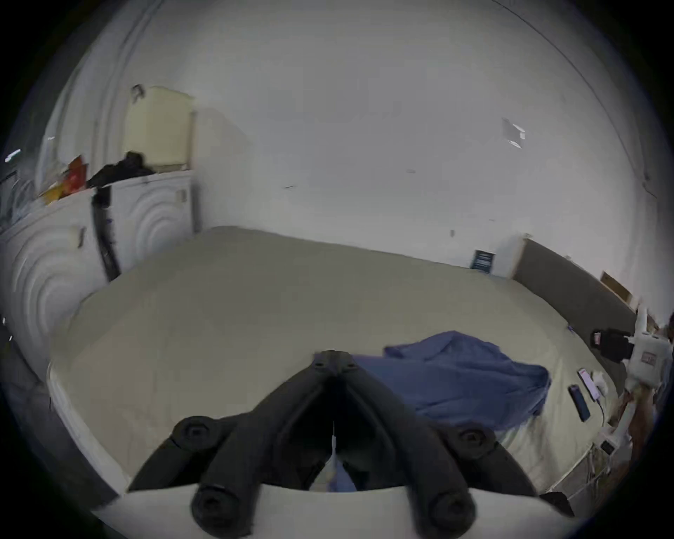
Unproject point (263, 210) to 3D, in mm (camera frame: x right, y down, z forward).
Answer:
(-437, -351, 1087)

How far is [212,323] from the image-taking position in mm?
402

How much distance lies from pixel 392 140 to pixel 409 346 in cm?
97.9

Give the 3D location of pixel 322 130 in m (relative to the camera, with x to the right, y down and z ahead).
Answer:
(-0.081, -0.738, 0.882)

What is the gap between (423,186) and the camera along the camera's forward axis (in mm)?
966

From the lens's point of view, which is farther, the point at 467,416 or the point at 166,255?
the point at 166,255

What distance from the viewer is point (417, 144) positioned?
2.859 ft

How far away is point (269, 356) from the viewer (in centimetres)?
36.3

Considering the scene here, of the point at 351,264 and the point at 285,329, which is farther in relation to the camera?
the point at 351,264

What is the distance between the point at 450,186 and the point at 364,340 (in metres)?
1.00

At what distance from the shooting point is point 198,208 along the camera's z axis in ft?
3.59

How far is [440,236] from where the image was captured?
1072mm

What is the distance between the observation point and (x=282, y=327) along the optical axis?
44.5 centimetres

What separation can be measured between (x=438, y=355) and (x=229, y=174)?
1.32m

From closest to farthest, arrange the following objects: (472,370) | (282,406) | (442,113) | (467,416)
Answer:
1. (282,406)
2. (467,416)
3. (472,370)
4. (442,113)

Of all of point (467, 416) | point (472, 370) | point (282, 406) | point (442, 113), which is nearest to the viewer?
point (282, 406)

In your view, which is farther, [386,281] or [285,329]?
[386,281]

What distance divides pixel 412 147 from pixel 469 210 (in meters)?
0.50

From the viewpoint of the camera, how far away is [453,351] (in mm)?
416

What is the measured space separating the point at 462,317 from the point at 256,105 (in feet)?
4.71

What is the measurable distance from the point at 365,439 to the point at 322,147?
112.4cm

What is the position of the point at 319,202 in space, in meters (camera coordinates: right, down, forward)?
(-0.096, -0.373, 1.048)

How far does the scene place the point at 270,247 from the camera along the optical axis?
0.88 m
